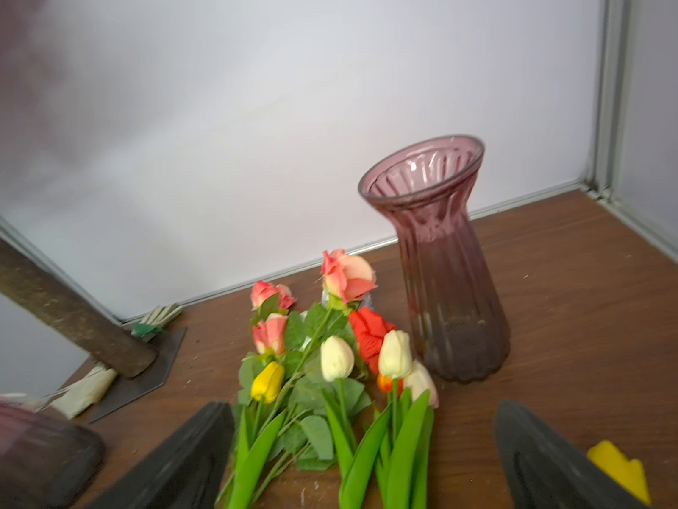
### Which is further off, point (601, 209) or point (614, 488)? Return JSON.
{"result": "point (601, 209)"}

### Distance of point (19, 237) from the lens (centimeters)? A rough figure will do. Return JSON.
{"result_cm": 71}

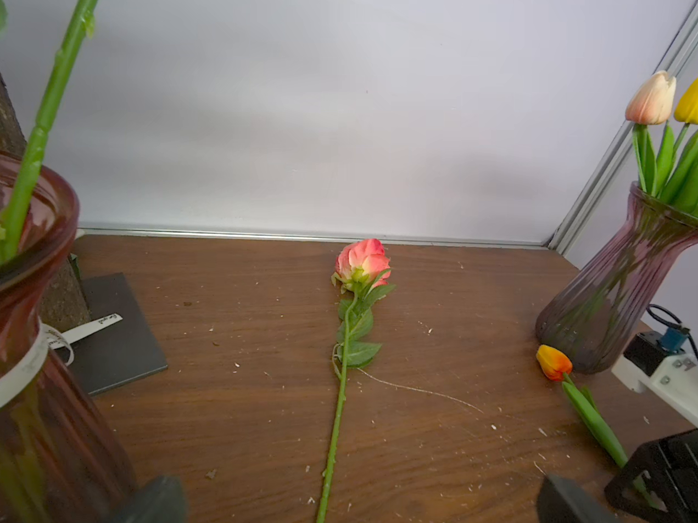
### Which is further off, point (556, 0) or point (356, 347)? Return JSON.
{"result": "point (556, 0)"}

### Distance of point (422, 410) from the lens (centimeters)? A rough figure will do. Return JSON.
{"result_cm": 37}

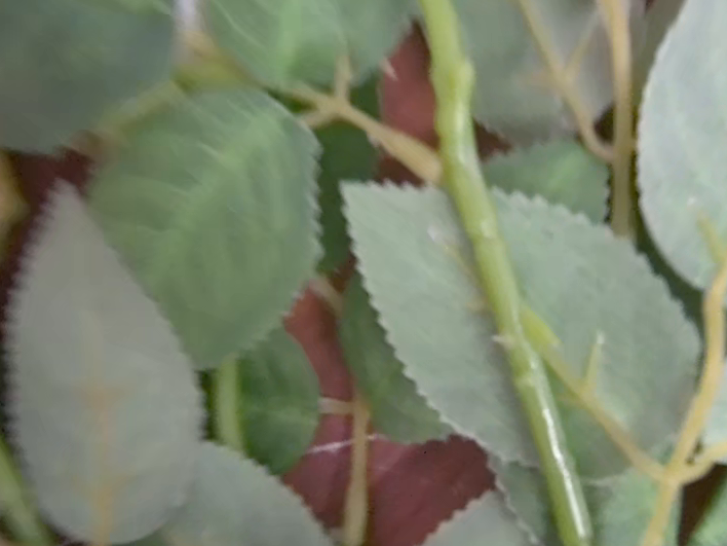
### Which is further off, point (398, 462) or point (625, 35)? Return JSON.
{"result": "point (398, 462)"}

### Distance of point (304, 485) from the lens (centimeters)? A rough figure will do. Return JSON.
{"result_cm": 13}

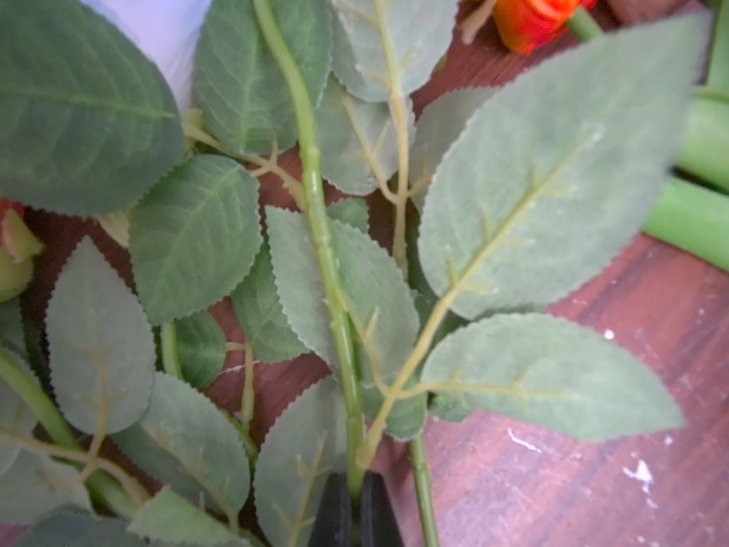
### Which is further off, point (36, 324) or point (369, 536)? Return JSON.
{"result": "point (36, 324)"}

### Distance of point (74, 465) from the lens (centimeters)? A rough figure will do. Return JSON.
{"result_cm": 8}

